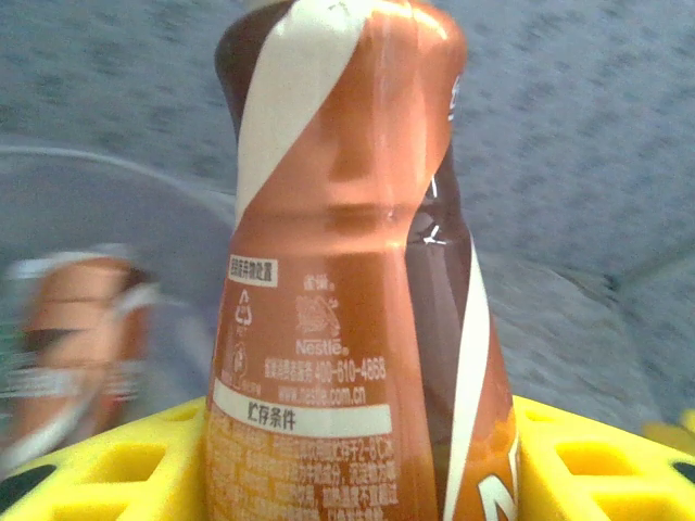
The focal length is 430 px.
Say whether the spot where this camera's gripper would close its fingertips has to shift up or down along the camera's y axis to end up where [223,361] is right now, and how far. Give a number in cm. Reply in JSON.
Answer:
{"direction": "up", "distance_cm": 1.9}

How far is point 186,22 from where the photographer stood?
0.414 metres

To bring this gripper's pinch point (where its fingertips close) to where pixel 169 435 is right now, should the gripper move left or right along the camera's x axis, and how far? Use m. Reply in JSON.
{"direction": "left", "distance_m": 0.033}

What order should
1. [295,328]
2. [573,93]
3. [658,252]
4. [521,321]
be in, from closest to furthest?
1. [295,328]
2. [573,93]
3. [521,321]
4. [658,252]

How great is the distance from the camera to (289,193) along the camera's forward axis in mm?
63

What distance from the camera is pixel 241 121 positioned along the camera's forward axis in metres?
0.069

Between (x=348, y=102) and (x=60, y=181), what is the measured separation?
26.7 centimetres

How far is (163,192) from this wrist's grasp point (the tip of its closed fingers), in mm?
233

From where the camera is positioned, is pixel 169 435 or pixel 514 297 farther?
pixel 514 297

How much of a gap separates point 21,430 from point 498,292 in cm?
69.6

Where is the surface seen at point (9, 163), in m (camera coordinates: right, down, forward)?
(-0.195, -0.055, 0.239)

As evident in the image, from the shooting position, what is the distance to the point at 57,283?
0.728 ft

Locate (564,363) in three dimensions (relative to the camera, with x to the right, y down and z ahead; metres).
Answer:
(0.367, 0.177, 0.736)

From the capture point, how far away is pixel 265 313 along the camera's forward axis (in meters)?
0.062

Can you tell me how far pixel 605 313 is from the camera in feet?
2.793

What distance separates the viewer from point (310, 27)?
0.201 feet

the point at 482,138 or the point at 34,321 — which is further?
the point at 482,138

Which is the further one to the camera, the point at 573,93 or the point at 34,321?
the point at 573,93

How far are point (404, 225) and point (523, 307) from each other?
0.765 metres

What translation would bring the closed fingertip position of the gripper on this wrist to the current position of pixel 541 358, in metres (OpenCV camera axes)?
(0.318, 0.130, 0.624)

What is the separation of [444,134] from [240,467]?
6.0cm

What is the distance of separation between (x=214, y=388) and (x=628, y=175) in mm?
752

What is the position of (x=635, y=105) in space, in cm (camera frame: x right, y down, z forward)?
(35.9, -19.7, 53.5)

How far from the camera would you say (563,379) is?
2.348ft

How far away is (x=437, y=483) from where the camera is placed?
0.194 ft

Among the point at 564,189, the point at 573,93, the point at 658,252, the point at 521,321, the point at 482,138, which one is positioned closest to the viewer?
the point at 573,93

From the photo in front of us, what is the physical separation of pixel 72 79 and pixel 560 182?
2.190 ft
